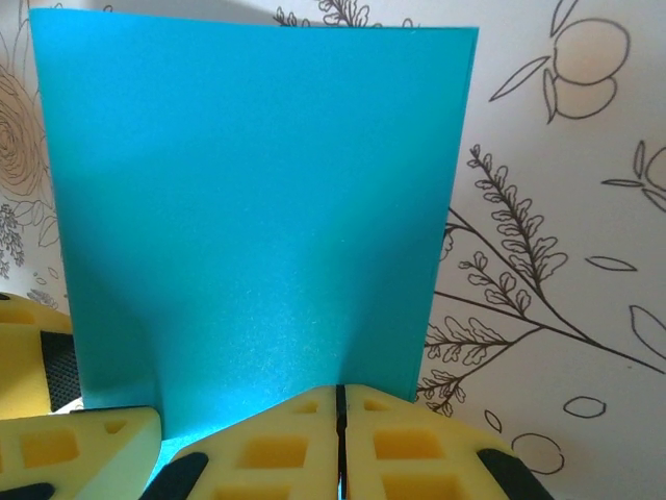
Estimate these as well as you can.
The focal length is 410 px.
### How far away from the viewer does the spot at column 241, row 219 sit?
The camera is 8.7 cm from the spot at column 241, row 219.

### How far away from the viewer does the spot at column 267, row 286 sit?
The camera is 8.9 cm from the spot at column 267, row 286.

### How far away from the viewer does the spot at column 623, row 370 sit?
The camera is 6.6 cm from the spot at column 623, row 370.

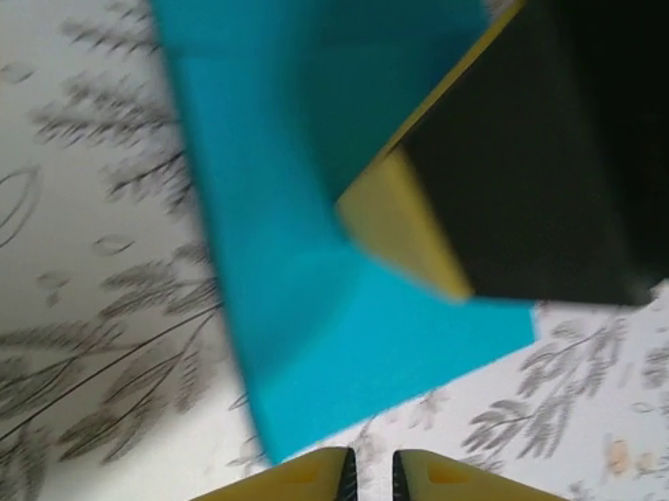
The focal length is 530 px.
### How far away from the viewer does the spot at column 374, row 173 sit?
The camera is 10.6 cm from the spot at column 374, row 173.

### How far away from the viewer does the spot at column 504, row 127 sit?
The camera is 8.9 cm from the spot at column 504, row 127.

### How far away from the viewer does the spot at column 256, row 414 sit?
The camera is 12.9 cm from the spot at column 256, row 414.

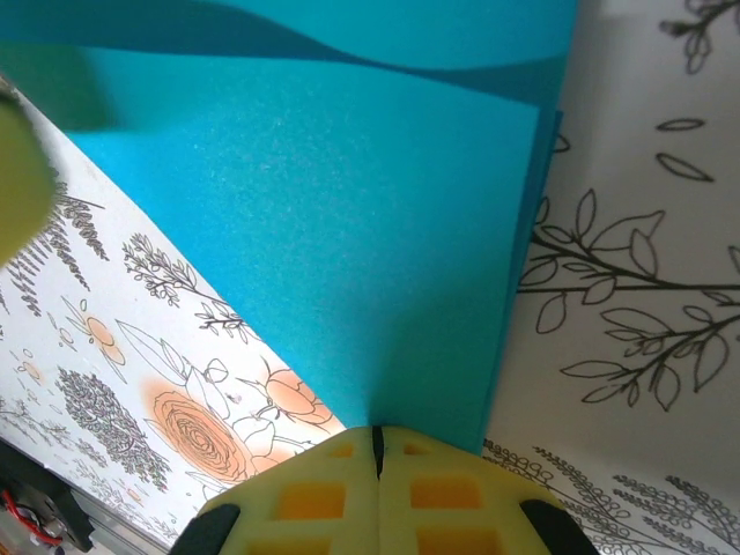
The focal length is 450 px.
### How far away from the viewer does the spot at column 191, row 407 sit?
The camera is 13.0 cm from the spot at column 191, row 407.

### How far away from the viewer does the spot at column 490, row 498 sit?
The camera is 6.4 cm from the spot at column 490, row 498.

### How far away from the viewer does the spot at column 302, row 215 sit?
The camera is 7.0 cm from the spot at column 302, row 215.

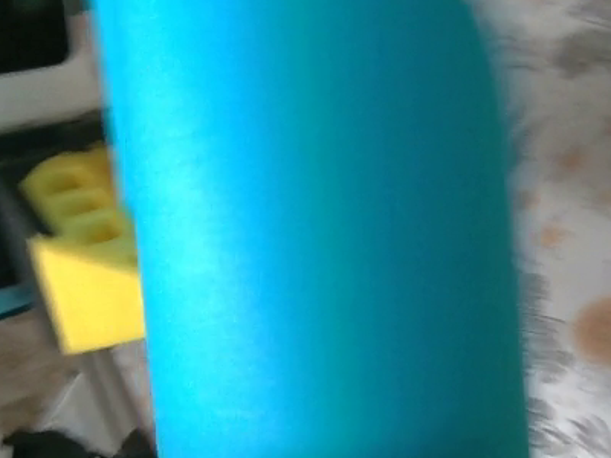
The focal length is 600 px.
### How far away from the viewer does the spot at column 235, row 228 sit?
The camera is 6.6 cm from the spot at column 235, row 228.

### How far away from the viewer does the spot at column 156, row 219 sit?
The camera is 7.1 cm from the spot at column 156, row 219.

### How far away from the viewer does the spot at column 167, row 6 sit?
The camera is 6.9 cm from the spot at column 167, row 6.

